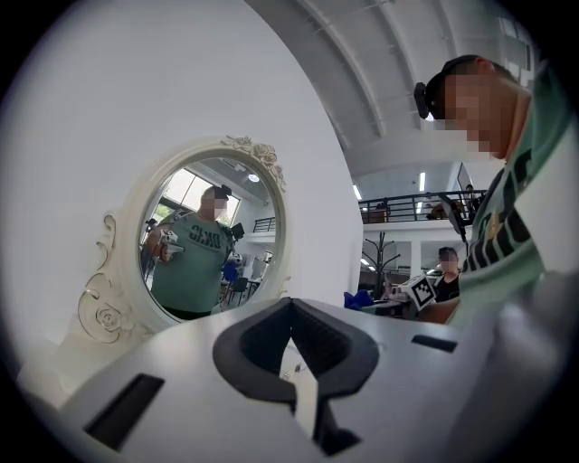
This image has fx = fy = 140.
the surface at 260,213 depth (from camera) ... 532 millimeters
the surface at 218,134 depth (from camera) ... 357 millimeters
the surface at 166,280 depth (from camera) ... 266 millimeters
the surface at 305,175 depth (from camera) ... 710 millimeters
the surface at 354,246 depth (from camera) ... 1416 millimeters
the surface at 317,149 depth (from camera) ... 869 millimeters
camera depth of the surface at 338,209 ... 1085 millimeters
